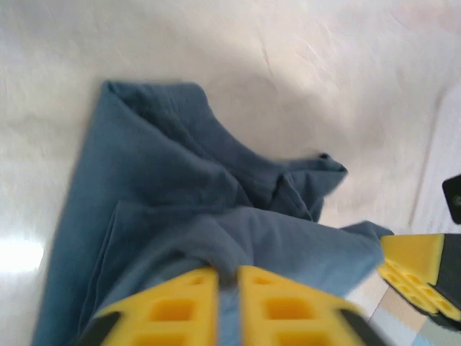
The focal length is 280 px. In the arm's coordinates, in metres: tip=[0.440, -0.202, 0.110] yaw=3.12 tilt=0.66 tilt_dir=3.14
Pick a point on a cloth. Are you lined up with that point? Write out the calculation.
Cloth: pixel (166, 188)
Where the gripper would land if it went straight down: (132, 188)
Gap right in the image ≈ 0.017 m
Gap up in the image ≈ -0.005 m
Image right, in the arm's axes = (cos(yaw), sin(yaw)) = (cos(3.12), sin(3.12)) = (-1.000, 0.022)
Image up, in the arm's axes = (-sin(yaw), cos(yaw)) = (-0.022, -1.000)
Move = gap right × image right + gap up × image up = 0.017 × (-1.000, 0.022) + (-0.005) × (-0.022, -1.000) = (-0.017, 0.005) m
Goal = tip + move = (0.440, -0.202) + (-0.017, 0.005) = (0.423, -0.197) m
Length of the move = √((-0.017)² + 0.005²) = 0.018 m
Lined up (within 0.02 m)? 0.018 < 0.02, so yes
